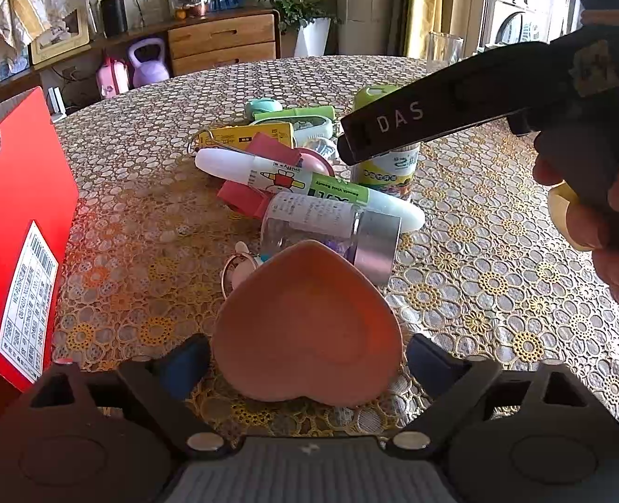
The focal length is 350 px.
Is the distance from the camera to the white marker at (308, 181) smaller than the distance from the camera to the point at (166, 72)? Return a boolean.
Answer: true
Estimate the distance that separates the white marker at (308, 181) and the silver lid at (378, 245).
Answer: 6 cm
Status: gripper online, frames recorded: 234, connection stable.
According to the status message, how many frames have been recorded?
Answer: The status message says 234 frames have been recorded.
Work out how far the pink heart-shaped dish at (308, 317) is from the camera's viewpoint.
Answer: 12 cm
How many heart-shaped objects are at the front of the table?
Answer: There is one heart-shaped object.
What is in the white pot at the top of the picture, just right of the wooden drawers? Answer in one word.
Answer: Plant
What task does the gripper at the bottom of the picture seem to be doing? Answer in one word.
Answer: Grasping
